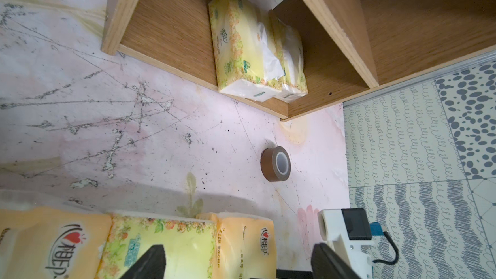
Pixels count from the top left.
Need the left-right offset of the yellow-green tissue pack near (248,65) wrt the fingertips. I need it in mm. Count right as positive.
13
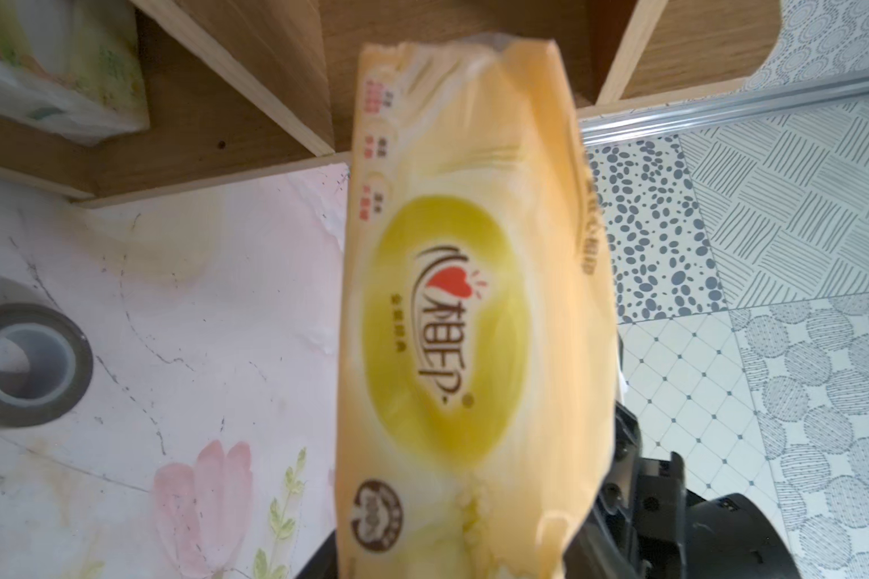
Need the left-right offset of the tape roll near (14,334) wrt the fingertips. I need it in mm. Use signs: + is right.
-214
